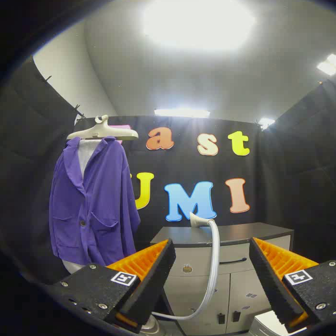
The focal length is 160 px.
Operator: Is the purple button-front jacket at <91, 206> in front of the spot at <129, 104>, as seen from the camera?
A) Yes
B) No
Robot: A
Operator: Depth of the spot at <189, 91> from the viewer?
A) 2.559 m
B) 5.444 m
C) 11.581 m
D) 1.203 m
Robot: A
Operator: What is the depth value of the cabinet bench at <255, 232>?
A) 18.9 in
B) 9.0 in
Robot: A
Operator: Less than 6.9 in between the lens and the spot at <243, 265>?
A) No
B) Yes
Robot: A
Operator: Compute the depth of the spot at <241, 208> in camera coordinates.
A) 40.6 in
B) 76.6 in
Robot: A
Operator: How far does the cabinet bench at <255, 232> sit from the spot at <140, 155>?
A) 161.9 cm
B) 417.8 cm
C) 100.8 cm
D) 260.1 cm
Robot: C
